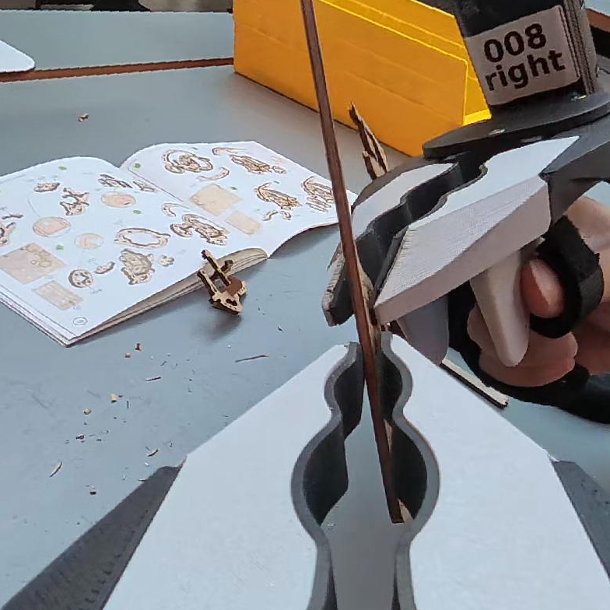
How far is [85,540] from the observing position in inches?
3.27

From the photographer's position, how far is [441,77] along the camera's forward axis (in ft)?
1.993

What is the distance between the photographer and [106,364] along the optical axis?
12.44 inches

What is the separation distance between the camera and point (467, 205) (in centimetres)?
16.7

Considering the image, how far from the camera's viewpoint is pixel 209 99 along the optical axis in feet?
2.204

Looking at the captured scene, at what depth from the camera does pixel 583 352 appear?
25.4cm

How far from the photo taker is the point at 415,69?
620 mm

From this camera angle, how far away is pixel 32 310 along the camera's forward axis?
337mm

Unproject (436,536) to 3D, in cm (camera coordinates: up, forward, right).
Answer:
(-3.1, 7.7, 1.8)

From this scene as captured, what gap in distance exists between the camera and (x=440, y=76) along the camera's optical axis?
0.606m
